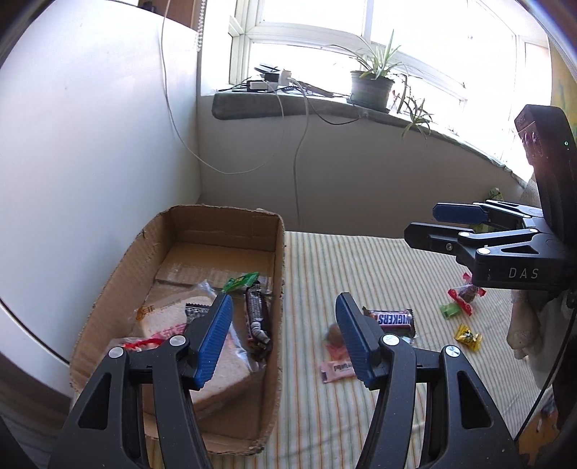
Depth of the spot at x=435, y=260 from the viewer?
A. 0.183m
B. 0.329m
B
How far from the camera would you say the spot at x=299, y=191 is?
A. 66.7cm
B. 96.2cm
A
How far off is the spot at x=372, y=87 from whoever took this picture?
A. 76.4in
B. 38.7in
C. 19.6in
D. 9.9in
C
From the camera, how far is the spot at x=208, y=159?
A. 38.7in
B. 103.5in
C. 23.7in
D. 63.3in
C
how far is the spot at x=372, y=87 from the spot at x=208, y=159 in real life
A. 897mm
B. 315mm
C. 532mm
C
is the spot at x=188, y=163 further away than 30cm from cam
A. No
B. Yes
B
